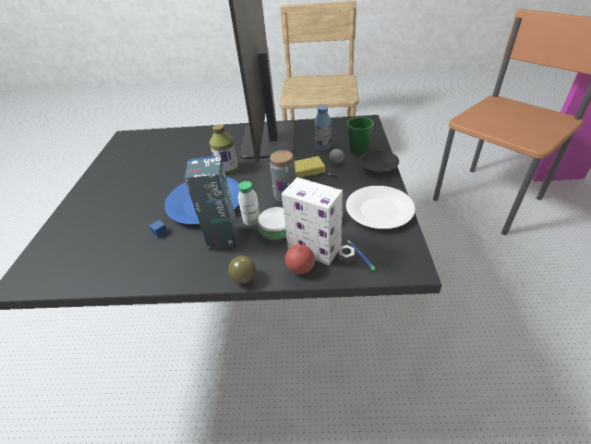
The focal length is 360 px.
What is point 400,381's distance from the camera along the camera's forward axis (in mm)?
1261

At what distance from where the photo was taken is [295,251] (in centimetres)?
72.8

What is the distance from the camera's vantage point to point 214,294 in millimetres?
736

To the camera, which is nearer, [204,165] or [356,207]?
[204,165]

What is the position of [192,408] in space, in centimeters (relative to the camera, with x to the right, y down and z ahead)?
(-35.6, 64.4, 124.2)

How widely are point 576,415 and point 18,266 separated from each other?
1649 millimetres

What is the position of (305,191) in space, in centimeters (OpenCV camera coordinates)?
(1.9, -5.9, 70.4)

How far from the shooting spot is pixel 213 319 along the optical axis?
150.4 cm

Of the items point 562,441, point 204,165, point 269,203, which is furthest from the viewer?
point 562,441

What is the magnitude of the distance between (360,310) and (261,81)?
964mm

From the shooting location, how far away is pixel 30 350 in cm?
145.7

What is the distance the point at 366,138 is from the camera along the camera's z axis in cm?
104.2

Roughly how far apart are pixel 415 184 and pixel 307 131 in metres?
1.100

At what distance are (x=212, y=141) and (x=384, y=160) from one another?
49.2cm

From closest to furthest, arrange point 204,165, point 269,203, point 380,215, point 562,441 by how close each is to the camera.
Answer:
1. point 204,165
2. point 380,215
3. point 269,203
4. point 562,441

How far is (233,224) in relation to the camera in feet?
2.636

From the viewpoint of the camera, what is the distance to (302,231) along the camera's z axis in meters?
0.745

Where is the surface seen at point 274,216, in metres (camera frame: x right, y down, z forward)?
(-0.049, -0.012, 0.845)

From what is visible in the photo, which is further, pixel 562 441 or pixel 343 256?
pixel 562 441

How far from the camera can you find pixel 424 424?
1.156 metres

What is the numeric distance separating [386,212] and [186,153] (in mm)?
673

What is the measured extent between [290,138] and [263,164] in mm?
153

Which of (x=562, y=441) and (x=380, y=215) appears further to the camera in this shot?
(x=562, y=441)
